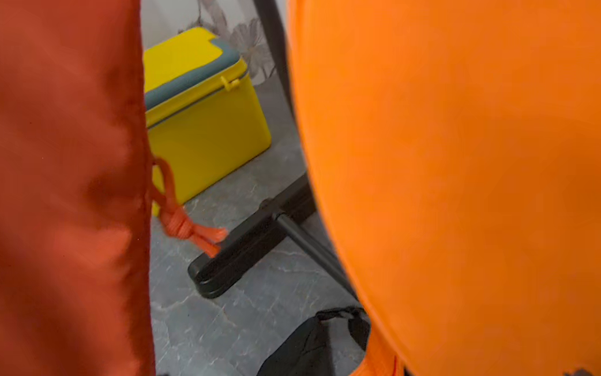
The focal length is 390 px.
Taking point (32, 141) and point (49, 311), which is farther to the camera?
point (49, 311)

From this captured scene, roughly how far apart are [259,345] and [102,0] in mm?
364

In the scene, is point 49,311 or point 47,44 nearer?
point 47,44

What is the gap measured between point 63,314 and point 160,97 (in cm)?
38.5

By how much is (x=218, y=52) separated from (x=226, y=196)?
194mm

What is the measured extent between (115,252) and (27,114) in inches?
2.24

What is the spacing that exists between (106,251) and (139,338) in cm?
4.2

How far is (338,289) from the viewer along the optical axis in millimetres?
448

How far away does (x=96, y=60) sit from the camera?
0.481 feet

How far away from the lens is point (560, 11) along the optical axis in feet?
0.21

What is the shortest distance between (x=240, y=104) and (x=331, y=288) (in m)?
0.28

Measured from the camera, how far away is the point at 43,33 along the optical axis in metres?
0.14

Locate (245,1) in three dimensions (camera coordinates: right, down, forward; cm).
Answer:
(-10.2, -34.8, 79.9)

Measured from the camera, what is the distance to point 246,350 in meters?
0.43

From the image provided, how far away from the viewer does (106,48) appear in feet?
0.48

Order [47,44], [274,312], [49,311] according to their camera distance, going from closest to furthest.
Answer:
[47,44]
[49,311]
[274,312]

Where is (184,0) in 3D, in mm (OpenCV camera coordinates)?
(-199, -313, 731)

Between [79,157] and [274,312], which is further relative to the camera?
[274,312]

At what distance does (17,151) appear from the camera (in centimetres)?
15.7

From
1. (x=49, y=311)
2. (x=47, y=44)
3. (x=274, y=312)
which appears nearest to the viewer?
(x=47, y=44)

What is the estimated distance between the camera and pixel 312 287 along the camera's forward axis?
1.509ft

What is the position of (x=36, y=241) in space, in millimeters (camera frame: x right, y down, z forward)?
(-102, 20, 174)

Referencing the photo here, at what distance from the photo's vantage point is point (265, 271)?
495mm
